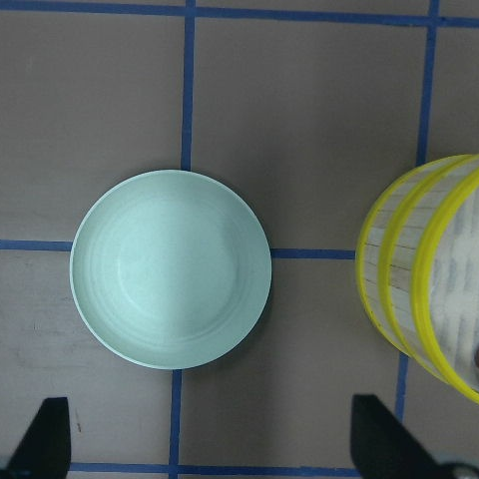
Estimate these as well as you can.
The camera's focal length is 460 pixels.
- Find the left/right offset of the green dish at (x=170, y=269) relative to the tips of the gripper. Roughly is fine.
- Estimate: 14 mm left.
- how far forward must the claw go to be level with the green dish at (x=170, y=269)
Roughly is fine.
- 325 mm from the fingertips.
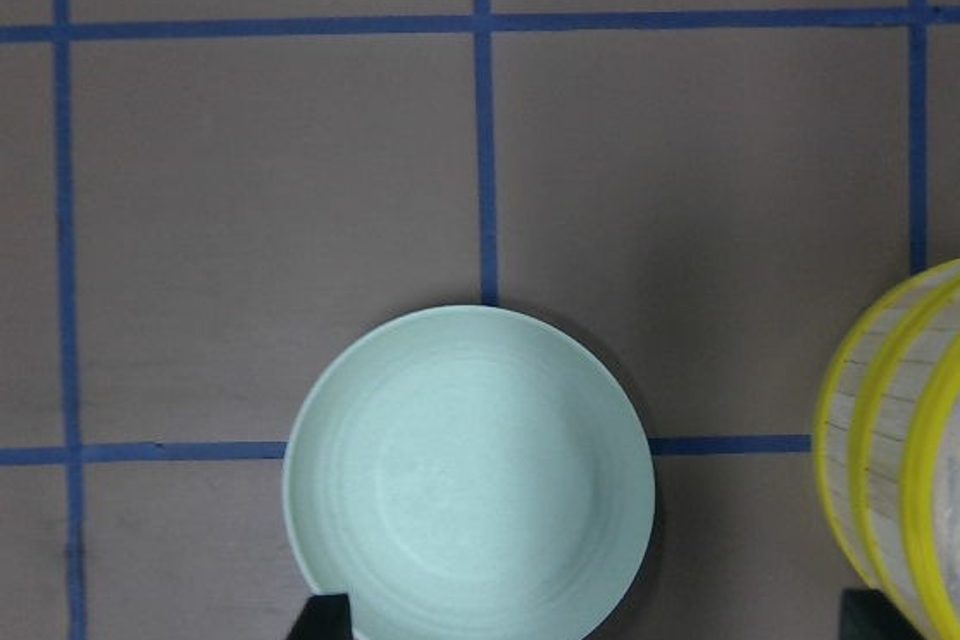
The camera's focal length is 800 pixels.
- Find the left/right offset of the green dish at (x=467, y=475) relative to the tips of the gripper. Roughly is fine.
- Estimate: 47 mm left.
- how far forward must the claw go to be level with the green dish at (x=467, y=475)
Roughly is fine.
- 292 mm from the fingertips.
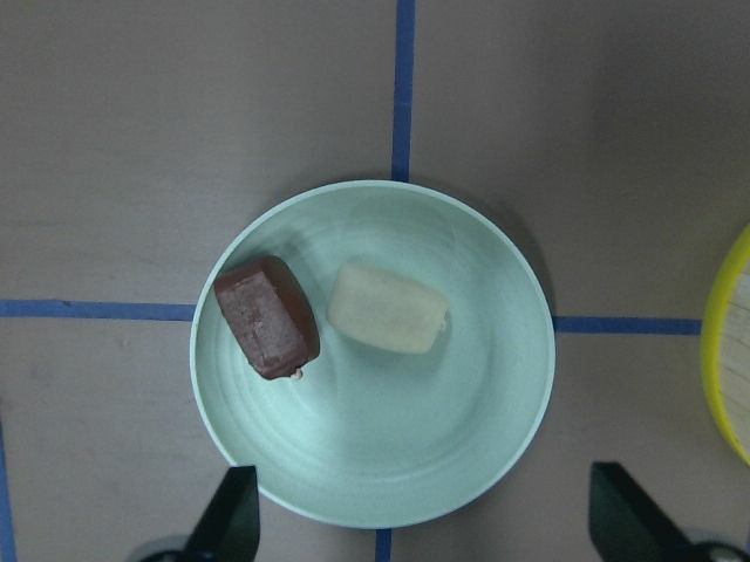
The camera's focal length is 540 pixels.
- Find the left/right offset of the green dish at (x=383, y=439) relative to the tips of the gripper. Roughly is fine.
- Estimate: 9 mm left.
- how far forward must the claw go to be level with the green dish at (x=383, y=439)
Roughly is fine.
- 162 mm from the fingertips.
